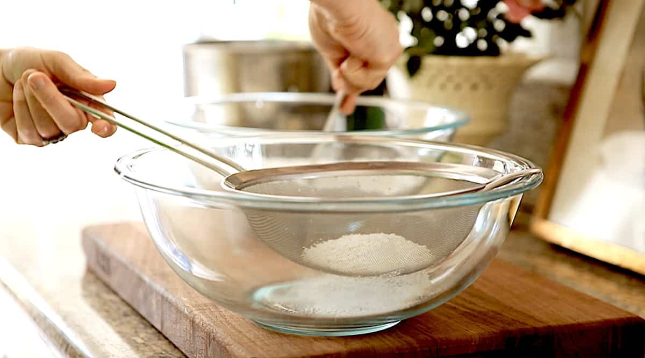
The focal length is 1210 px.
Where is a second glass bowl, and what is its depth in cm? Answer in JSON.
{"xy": [315, 115], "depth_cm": 122.5}
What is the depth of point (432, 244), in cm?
77.8
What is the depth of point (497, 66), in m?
1.203
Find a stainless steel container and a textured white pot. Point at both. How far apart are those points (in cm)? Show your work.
Stainless steel container: at (252, 67), depth: about 139.7 cm
Textured white pot: at (465, 88), depth: about 122.7 cm
Offset across the image: about 22.8 cm
Depth offset = 139.7 - 122.7 = 17.0 cm
Distance = sqrt(offset across the image^2 + depth offset^2) = sqrt(22.8^2 + 17.0^2) = 28.4 cm
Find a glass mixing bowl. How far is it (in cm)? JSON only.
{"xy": [302, 290], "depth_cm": 77.4}
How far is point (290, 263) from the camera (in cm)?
77.7
